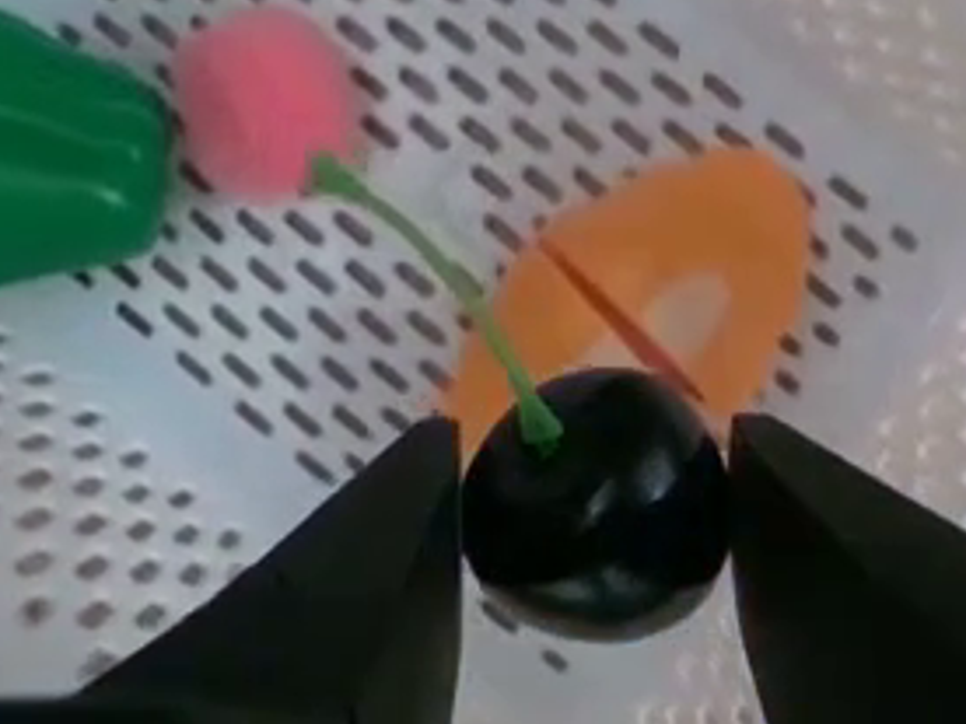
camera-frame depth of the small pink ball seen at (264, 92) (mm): 185
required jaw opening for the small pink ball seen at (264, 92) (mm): 29
